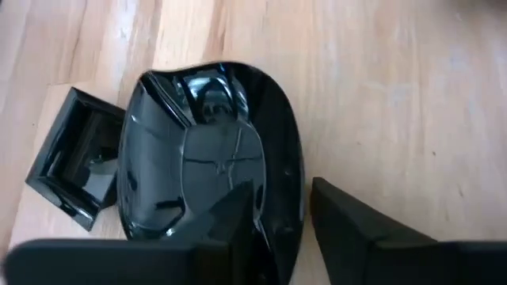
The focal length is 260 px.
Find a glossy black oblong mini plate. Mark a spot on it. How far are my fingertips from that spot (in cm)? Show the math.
Where the fingertips would meet: pixel (279, 188), depth: about 10.9 cm
Glossy black oblong mini plate: pixel (71, 177), depth: about 14.7 cm
Forward = object depth - fingertip depth = 14.7 - 10.9 = 3.8 cm
Right of the fingertips: about -11.7 cm
Down from the fingertips: about 0.1 cm
Straight-line distance = sqrt(forward^2 + right^2 + down^2) = sqrt(3.8^2 + (-11.7)^2 + 0.1^2) = 12.3 cm
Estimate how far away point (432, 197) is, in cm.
9.5
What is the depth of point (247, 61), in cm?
13.3
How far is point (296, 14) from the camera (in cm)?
12.9
